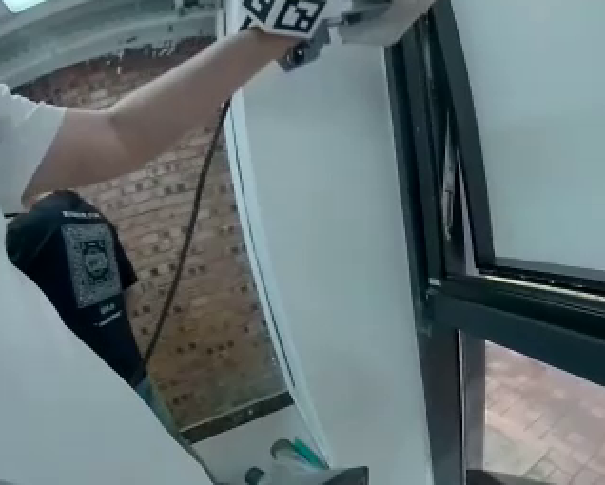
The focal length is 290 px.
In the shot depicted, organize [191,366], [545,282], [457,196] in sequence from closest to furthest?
[545,282] < [457,196] < [191,366]

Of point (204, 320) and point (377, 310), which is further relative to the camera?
point (204, 320)

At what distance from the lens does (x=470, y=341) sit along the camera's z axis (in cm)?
53.0

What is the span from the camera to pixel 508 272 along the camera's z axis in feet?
1.344

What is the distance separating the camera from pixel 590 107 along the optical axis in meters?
0.266

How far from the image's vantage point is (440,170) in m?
0.472

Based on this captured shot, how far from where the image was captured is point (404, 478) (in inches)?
20.79

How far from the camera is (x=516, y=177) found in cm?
40.8

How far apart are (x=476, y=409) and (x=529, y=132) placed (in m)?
0.648

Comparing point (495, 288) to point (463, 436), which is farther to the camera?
point (463, 436)

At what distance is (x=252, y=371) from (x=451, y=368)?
1363 mm

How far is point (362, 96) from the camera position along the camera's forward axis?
0.514 m

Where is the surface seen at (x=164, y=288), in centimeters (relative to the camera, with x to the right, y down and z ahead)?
(-72.4, 20.1, 157.1)

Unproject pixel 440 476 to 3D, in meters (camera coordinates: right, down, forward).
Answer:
(0.327, 0.621, 0.536)

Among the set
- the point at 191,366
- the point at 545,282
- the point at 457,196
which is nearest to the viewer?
the point at 545,282

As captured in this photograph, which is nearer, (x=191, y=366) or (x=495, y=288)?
(x=495, y=288)

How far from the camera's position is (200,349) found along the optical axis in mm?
1591

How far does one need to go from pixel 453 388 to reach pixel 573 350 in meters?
0.391

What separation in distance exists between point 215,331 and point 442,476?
1363mm

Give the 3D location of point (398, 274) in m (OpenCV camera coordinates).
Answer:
(0.177, 0.056, 0.527)

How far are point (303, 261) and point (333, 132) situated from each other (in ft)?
0.719

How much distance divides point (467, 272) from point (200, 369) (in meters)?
1.557

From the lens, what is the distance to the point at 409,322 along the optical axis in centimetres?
53.2
